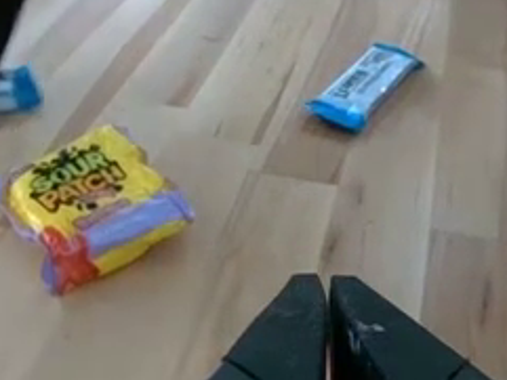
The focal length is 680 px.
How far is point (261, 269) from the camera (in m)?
0.28
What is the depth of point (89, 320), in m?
0.26
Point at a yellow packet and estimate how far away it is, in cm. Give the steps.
Position in the image: (91, 204)
Edge pixels: (30, 239), (154, 173)
Size in the image = √((154 − 30)² + (239 − 173)²) = 140 px
True size ≈ 5.9 cm
Depth = focal length × true size ÷ size in the image = 680 × 5.9 ÷ 140 = 28.7 cm
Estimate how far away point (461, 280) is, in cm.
27.9
